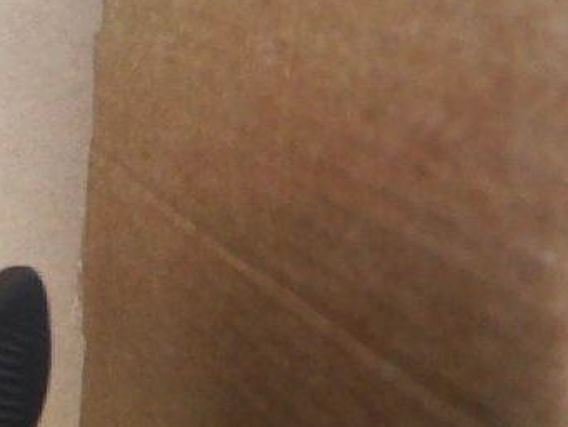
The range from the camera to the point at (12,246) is 0.204 metres.
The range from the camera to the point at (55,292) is 0.205 metres.
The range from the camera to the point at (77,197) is 0.198 metres.
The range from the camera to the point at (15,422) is 0.115 metres.
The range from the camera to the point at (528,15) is 0.073 metres.
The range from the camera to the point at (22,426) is 0.117 metres.
